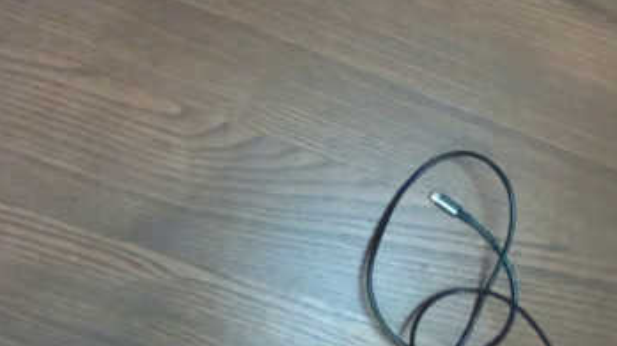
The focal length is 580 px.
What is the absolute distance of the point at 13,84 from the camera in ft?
1.611

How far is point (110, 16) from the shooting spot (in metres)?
0.514

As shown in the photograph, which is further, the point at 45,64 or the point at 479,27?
the point at 479,27

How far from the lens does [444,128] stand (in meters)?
0.533

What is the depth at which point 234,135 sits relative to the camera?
0.505 metres

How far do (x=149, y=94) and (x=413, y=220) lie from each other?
24.7cm

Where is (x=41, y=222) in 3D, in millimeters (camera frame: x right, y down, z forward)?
(-203, 40, 469)

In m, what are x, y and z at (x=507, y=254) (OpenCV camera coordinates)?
(0.185, 0.075, 0.513)

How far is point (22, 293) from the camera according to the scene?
1.494ft

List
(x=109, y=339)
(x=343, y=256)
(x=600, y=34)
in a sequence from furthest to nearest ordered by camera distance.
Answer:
1. (x=600, y=34)
2. (x=343, y=256)
3. (x=109, y=339)

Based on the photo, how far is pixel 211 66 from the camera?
516 mm

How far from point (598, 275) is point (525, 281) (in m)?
0.079

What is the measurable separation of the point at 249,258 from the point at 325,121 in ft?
0.449

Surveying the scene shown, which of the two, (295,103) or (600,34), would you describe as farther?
(600,34)

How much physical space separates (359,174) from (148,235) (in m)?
0.182

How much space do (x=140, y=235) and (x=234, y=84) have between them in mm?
149

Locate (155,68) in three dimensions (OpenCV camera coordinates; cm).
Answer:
(-12.5, -8.5, 50.9)

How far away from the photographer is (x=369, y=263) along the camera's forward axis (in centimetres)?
49.4

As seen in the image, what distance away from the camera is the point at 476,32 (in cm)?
56.0

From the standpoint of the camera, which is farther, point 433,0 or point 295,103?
point 433,0

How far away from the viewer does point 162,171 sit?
0.490m

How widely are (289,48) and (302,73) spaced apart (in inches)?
0.98

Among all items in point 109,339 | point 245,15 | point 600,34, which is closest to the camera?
point 109,339
